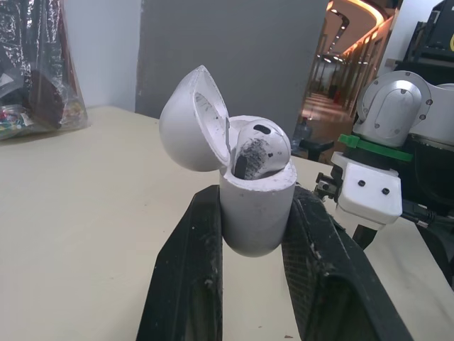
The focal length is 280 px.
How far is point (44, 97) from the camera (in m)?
0.445
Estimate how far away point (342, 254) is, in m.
0.062
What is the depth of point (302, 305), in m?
0.068
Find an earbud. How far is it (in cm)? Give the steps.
Location: (264, 153)
Edge pixels: (262, 119), (262, 177)
Size in the image = 177 - 119 = 58 px
Physical size ≈ 1.5 cm
Distance from the camera = focal length * physical size / size in the image = 280 * 1.5 / 58 = 7.2 cm
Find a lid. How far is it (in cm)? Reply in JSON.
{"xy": [194, 116], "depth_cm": 6.3}
